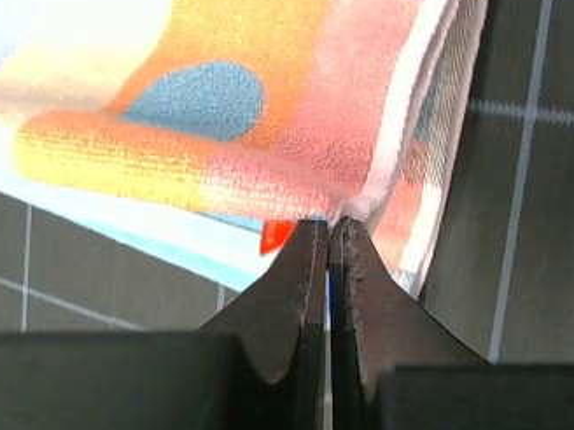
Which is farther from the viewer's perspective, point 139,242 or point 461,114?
point 139,242

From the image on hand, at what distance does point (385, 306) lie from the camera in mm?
97

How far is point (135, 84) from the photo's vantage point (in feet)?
0.733

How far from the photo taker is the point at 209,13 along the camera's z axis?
221mm

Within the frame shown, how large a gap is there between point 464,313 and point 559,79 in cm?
7.8

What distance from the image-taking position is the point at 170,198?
0.587 ft

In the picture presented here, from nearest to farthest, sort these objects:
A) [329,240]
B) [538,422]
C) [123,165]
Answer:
1. [538,422]
2. [329,240]
3. [123,165]

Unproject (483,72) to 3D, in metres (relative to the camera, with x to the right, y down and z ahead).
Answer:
(0.060, -0.043, 0.201)

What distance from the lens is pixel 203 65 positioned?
0.713 ft

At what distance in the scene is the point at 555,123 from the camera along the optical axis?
0.631ft

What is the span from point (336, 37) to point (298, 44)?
13 millimetres

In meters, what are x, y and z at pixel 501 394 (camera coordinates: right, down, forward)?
(0.010, 0.009, 0.033)

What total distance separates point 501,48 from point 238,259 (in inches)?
4.37

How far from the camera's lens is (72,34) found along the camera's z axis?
24.4cm

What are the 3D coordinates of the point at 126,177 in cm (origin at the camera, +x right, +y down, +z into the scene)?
(-4.2, -1.0, 18.4)

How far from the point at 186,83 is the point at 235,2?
0.030 m

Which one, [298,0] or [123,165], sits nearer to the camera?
[123,165]

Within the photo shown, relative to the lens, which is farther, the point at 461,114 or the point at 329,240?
the point at 461,114

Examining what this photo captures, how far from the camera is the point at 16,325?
332mm

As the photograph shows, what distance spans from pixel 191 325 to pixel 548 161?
15.1 centimetres

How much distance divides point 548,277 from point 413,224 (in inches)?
1.68

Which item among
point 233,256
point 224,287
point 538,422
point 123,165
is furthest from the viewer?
point 224,287

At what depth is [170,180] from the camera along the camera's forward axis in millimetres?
176
